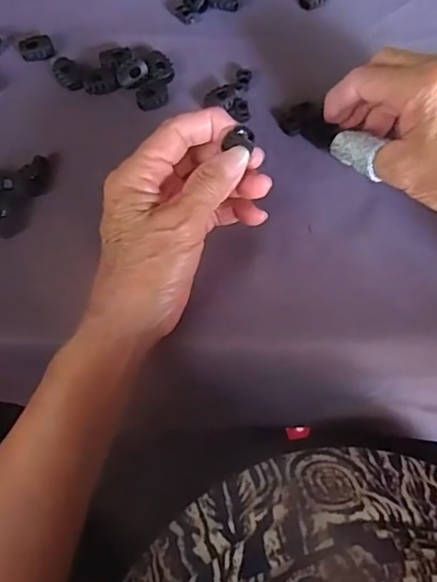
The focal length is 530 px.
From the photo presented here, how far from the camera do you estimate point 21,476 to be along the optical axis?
259 millimetres

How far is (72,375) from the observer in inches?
10.74

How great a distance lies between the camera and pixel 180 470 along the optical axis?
1.279 ft

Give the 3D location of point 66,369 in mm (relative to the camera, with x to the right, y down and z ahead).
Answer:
(-79, 40, 273)

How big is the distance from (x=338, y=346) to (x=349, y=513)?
98mm

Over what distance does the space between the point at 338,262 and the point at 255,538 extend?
0.564 feet

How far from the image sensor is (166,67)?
36.0cm

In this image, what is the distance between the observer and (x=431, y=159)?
28.4cm

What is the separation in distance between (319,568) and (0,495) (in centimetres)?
16.2

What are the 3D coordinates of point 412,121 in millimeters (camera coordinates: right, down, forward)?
(104, -92, 290)

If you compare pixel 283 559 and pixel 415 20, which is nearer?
pixel 283 559

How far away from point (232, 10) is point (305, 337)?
238mm

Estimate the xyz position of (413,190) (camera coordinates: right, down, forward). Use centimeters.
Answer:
(10.9, -5.7, 30.3)

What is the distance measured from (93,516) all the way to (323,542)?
0.552ft

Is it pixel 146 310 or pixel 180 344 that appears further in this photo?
pixel 180 344

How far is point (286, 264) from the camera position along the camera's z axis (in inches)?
13.55

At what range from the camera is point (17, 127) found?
13.78 inches

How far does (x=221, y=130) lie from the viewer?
290 mm

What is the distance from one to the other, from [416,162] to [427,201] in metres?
0.03

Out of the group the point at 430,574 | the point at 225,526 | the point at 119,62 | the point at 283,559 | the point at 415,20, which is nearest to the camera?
the point at 430,574

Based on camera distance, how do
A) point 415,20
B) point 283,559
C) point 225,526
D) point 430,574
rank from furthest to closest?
1. point 415,20
2. point 225,526
3. point 283,559
4. point 430,574

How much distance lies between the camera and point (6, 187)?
0.33m

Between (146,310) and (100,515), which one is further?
(100,515)
